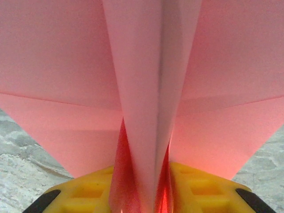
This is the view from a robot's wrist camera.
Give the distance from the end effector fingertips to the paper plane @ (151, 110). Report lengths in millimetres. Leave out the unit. 38
